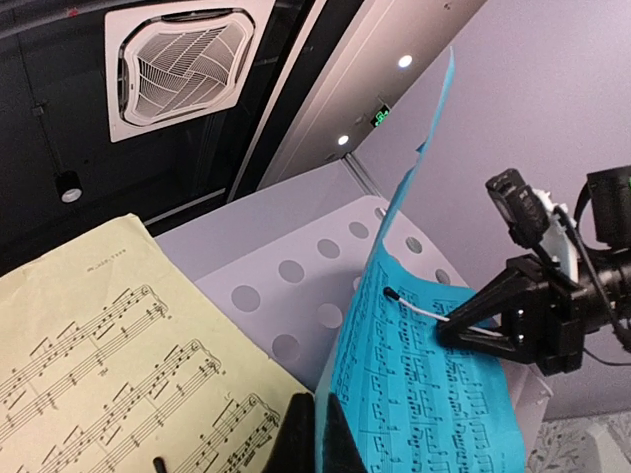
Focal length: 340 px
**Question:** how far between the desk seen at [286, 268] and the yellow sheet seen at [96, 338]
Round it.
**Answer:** 0.14 metres

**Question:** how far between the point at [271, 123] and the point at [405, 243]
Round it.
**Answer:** 2.80 metres

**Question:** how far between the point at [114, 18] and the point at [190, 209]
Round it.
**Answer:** 2.40 metres

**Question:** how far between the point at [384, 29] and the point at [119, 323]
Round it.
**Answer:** 2.83 metres

